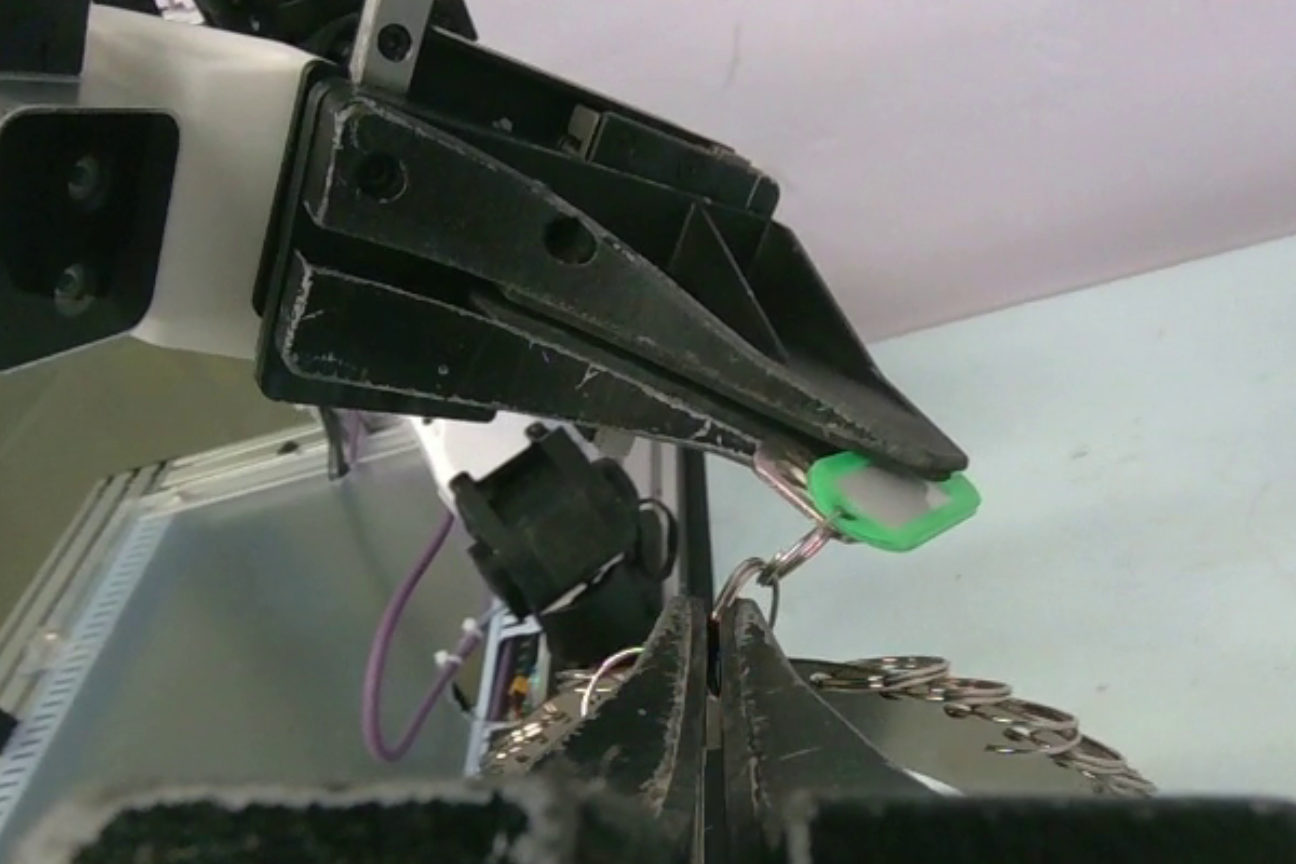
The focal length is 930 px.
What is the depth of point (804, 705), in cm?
9.8
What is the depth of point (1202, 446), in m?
0.56
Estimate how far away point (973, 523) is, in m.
0.56
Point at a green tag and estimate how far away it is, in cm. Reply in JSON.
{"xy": [895, 508], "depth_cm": 16.2}
